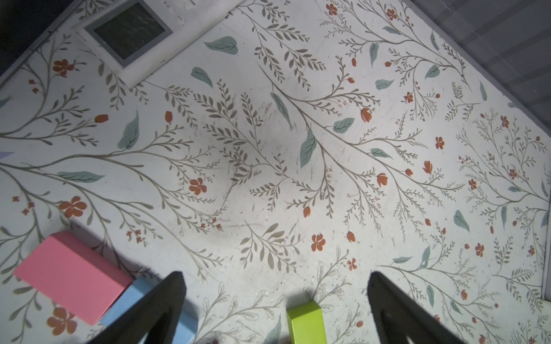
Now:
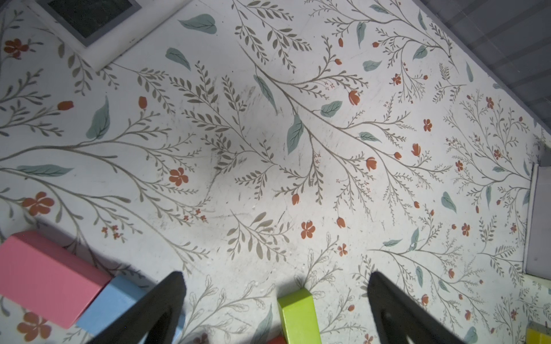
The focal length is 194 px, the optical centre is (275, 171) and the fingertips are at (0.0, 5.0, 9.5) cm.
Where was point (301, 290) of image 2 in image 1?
[310, 302]
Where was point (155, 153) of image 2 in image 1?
[178, 163]
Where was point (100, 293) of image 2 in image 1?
[123, 293]
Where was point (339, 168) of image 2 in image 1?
[349, 183]
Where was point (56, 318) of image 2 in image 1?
[82, 314]
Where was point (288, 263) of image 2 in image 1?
[298, 275]
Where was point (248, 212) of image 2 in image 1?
[261, 223]
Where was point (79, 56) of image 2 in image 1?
[116, 75]
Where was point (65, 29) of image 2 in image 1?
[107, 52]
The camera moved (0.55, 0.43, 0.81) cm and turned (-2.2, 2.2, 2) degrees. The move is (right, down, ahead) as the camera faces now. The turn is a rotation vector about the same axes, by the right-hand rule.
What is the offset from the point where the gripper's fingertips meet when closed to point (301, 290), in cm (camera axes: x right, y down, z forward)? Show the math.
Match in image 1: (310, 302)
Lens distortion: small
Without the rotation = (310, 302) rotated by (2.2, -2.2, -2) degrees = (306, 290)
Parallax in x = 306 - 301 = 5 px, too small to triangulate
Estimated depth ≈ 18.3 cm
Right of the camera ≈ 2.5 cm
Down from the camera ≈ 10.5 cm
From the fingertips = (right, down, depth) - fingertips = (2.5, 10.5, 18.3) - (0.0, 5.0, 9.5) = (2.5, 5.5, 8.8) cm
Between the fingers? no
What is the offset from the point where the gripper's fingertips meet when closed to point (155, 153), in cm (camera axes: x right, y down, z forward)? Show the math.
Match in image 1: (178, 163)
Lens distortion: small
Without the rotation = (178, 163) rotated by (2.2, -2.2, -2) degrees = (168, 159)
Parallax in x = 168 - 155 = 13 px
Pixels from centre = 168 - 275 = -107 px
Depth = (focal length * move right - pixels from centre * move ahead) / parallax = (194 * 0.55 - (-107) * 0.81) / 13 = (106.7 - (-86.67)) / 13 = 193.37 / 13 = 14.9 cm
Right of the camera = (x - centre x) * depth / focal length = (155 - 275) * 14.9 / 194 = -9.2 cm
Down from the camera = (y - centre y) * depth / focal length = (153 - 171) * 14.9 / 194 = -1.4 cm
From the fingertips = (right, down, depth) - fingertips = (-9.2, -1.4, 14.9) - (0.0, 5.0, 9.5) = (-9.2, -6.4, 5.4) cm
Between the fingers? no
